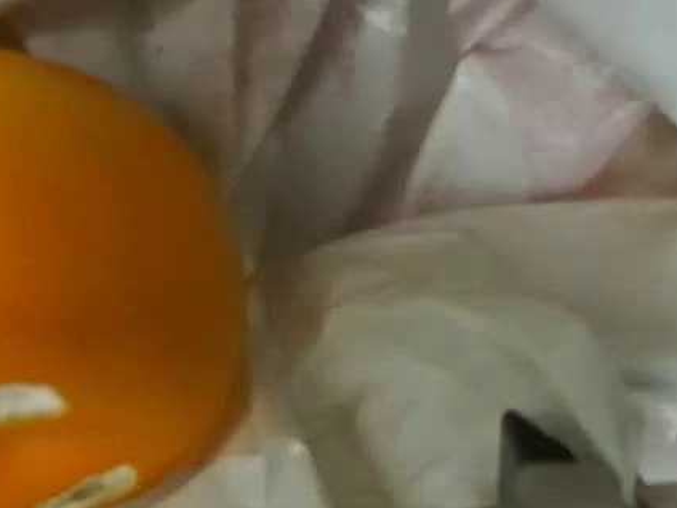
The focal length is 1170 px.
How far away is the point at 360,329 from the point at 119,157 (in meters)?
0.047

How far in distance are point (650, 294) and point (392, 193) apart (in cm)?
4.8

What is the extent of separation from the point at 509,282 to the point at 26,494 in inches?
3.11

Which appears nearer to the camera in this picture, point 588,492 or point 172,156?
point 588,492

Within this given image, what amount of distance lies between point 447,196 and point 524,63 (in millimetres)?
25

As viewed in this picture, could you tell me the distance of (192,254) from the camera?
0.161 metres

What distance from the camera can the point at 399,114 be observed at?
0.197 metres

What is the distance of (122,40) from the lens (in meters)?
0.187

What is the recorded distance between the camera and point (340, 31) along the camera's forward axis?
19.2 centimetres

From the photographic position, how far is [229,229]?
172mm

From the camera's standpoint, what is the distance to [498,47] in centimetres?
19.0

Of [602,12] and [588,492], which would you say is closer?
[588,492]

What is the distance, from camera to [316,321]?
18.9 centimetres

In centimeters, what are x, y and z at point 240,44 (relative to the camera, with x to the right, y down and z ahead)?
(-1.6, -3.3, 19.0)

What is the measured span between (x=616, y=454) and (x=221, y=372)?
2.23 inches

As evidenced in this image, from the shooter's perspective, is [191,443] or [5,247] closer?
[5,247]

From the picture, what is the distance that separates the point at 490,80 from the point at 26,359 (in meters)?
0.088

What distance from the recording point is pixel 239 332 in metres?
0.173

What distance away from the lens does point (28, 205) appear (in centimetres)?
14.6

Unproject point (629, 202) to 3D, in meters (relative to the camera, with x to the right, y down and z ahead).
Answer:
(0.045, -0.008, 0.184)

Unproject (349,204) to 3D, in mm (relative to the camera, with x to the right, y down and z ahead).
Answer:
(2, -8, 202)
